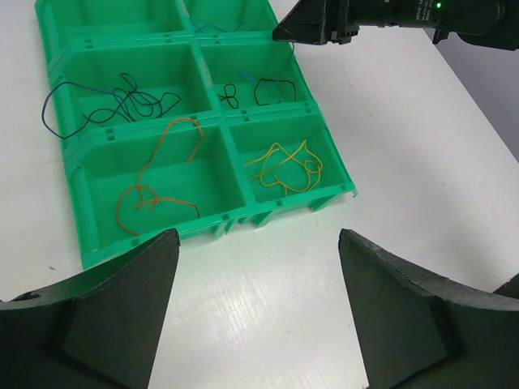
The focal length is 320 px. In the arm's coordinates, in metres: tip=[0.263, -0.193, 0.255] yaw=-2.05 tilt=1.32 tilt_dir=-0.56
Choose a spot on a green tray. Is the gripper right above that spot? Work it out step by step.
Green tray: at (195, 48)
Spot straight below the gripper: (199, 297)
Gap right in the picture ≈ -0.038 m
Gap up in the picture ≈ 0.288 m
Picture right, in the arm's axes = (cos(yaw), sin(yaw)) = (cos(-2.05), sin(-2.05)) = (-0.461, -0.887)
Picture up, in the arm's axes = (-sin(yaw), cos(yaw)) = (0.887, -0.461)
Move = gap right × picture right + gap up × picture up = -0.038 × (-0.461, -0.887) + 0.288 × (0.887, -0.461) = (0.273, -0.099) m
New position = tip + move = (0.263, -0.193) + (0.273, -0.099) = (0.536, -0.292) m
Length of the move = √(0.273² + (-0.099)²) = 0.290 m
Lined up (within 0.02 m)? 0.290 ≥ 0.02, so no
